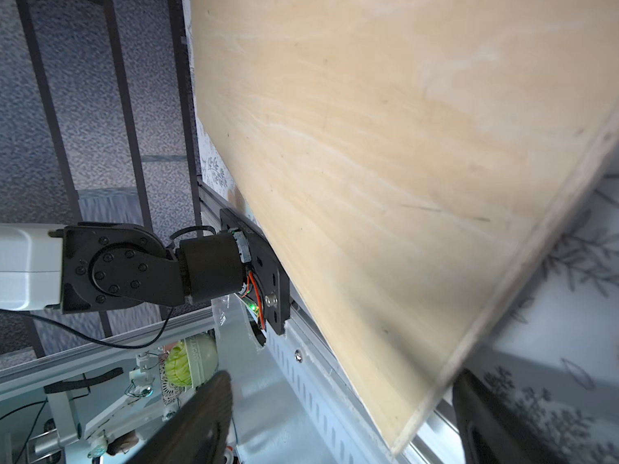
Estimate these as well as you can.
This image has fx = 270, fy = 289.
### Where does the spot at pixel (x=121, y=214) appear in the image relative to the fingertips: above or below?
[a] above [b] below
[a]

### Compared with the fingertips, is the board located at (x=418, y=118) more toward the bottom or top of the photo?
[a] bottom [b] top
[b]

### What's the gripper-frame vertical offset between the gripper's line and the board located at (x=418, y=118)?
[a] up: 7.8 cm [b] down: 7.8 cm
[a]

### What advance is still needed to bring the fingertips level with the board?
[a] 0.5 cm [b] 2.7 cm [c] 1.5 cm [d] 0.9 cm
[b]

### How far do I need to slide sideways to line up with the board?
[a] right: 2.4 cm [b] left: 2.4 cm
[a]

